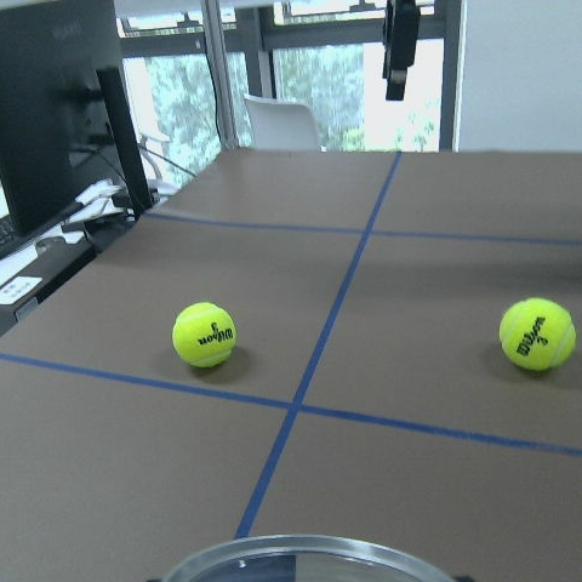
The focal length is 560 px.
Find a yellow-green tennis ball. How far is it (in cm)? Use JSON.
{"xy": [536, 326], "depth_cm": 53.4}
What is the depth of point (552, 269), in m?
0.733
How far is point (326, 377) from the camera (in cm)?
58.9
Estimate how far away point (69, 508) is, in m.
0.472
